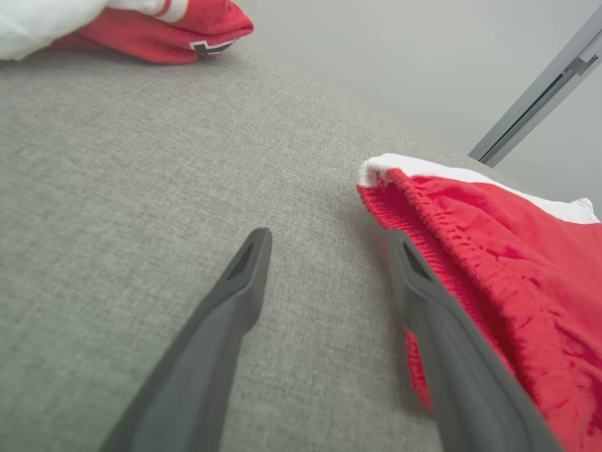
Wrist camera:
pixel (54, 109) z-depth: 5.5 inches
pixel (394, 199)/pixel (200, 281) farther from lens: pixel (394, 199)
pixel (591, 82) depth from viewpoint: 17.4 inches
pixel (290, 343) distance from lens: 4.2 inches
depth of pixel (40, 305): 3.7 inches
